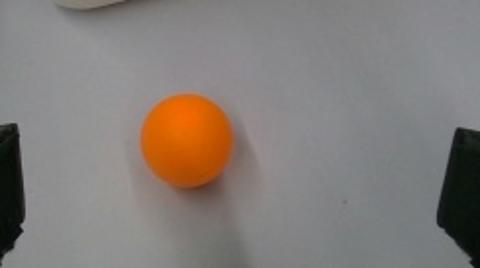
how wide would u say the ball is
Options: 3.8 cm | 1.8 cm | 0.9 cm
3.8 cm
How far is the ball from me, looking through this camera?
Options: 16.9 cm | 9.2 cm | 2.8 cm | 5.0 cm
16.9 cm
